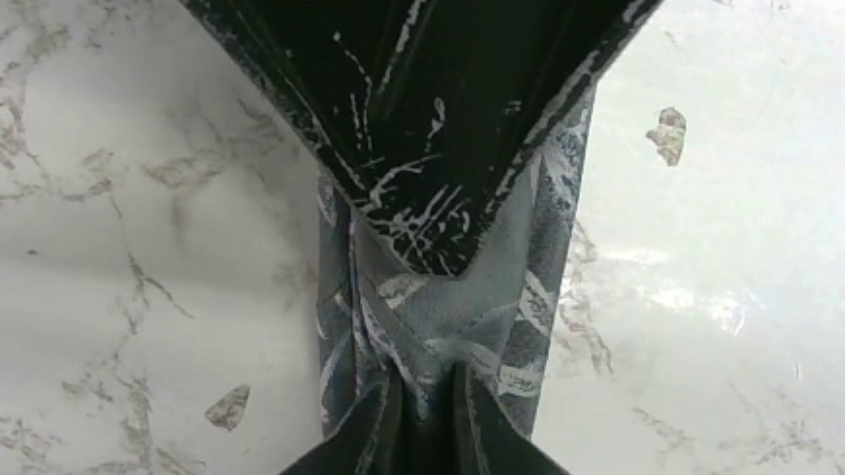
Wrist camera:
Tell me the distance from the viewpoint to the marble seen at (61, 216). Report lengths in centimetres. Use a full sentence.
Relative to the camera, the marble seen at (61, 216) sits at a depth of 14.5 centimetres.
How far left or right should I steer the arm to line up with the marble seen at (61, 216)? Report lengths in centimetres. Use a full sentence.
To be in line with the marble seen at (61, 216), the fingertips should slide 7.0 centimetres to the left.
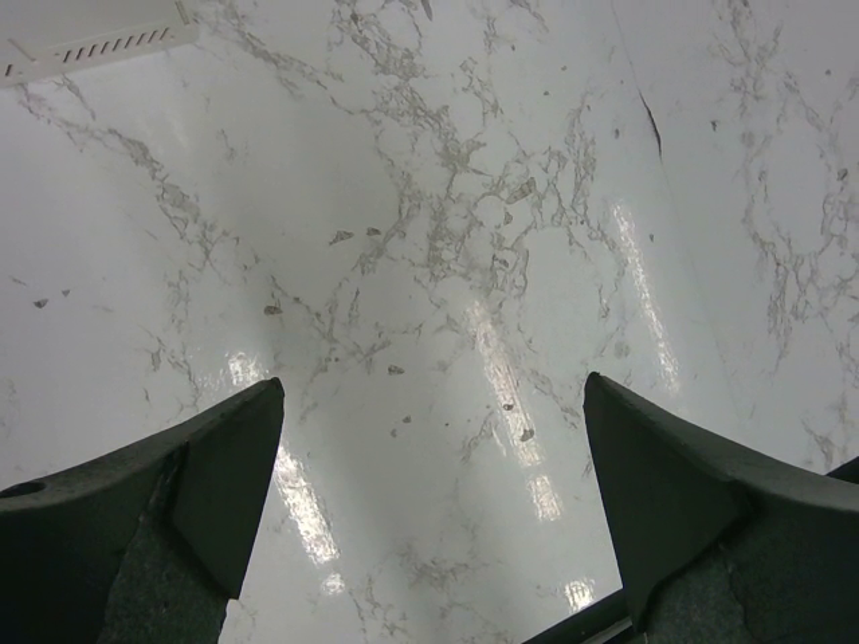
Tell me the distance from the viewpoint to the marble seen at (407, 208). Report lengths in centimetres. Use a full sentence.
Relative to the camera, the marble seen at (407, 208) sits at a depth of 34.2 centimetres.
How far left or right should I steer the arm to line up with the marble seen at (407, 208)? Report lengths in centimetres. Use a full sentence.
To be in line with the marble seen at (407, 208), the fingertips should slide 1.7 centimetres to the left.
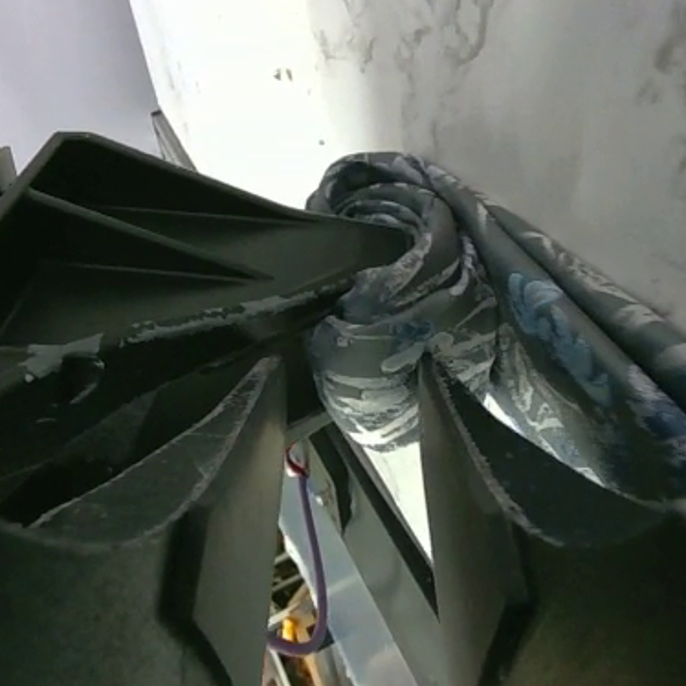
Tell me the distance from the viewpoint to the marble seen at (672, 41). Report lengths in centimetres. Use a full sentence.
Relative to the camera, the marble seen at (672, 41) sits at a depth of 9.1 centimetres.
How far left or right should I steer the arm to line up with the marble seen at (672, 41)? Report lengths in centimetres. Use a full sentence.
To be in line with the marble seen at (672, 41), the fingertips should slide 4.2 centimetres to the right.
